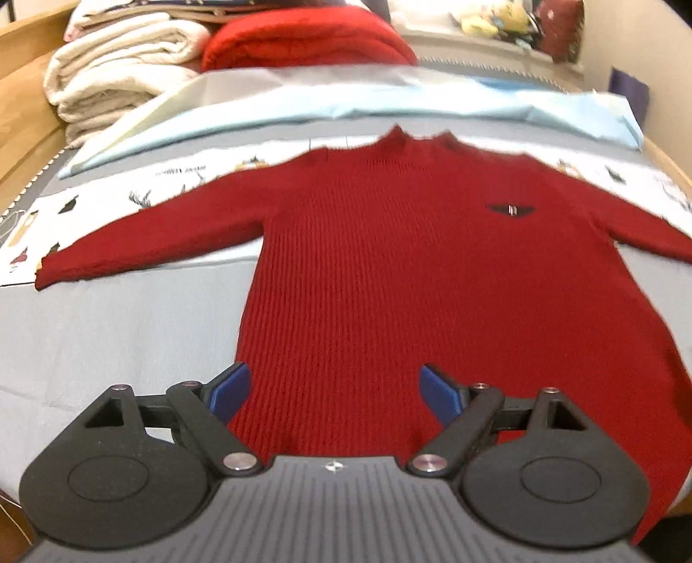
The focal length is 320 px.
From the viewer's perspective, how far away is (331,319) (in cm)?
29.2

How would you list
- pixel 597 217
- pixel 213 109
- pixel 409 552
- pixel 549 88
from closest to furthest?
pixel 409 552, pixel 597 217, pixel 213 109, pixel 549 88

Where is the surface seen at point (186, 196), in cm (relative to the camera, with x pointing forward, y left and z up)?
(44.2, 22.7, 14.0)

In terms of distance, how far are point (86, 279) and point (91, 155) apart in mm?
521

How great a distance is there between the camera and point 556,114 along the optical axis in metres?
0.615

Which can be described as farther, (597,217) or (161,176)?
(161,176)

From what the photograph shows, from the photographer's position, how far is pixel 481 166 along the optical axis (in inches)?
17.90

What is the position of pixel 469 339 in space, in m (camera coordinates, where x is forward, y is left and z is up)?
(0.265, -0.119, -0.045)

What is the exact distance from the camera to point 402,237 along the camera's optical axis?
35.3 cm

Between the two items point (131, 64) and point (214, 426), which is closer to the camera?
point (214, 426)

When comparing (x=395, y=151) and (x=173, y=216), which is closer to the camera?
(x=173, y=216)

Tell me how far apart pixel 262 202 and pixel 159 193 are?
222 mm

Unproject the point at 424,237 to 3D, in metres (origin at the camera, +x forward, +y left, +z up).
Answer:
(0.350, -0.102, 0.057)

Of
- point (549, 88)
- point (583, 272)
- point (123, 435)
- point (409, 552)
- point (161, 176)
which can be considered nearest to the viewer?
point (409, 552)

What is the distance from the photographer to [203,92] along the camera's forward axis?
0.654m

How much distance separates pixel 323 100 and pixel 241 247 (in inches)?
19.65

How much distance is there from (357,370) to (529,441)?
0.200 meters

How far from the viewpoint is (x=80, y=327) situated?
1.006 ft

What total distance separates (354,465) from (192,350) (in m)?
0.266

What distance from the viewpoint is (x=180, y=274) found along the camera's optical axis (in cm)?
35.2

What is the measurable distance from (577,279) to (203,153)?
659mm

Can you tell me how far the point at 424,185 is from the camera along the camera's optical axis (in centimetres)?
42.1

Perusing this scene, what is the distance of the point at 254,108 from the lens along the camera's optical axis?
65.7 centimetres
